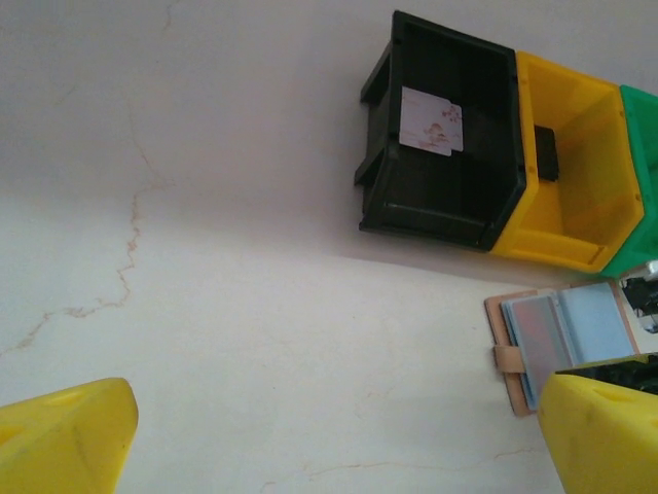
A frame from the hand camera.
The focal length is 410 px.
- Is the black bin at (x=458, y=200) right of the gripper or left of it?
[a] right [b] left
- a
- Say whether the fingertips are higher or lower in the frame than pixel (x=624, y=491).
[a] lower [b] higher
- b
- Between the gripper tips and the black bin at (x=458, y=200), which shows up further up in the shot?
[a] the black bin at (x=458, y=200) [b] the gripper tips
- a
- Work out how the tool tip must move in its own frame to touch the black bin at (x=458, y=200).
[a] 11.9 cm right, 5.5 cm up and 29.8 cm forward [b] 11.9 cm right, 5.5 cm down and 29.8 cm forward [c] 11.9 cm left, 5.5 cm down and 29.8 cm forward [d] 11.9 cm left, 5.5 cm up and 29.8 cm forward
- b
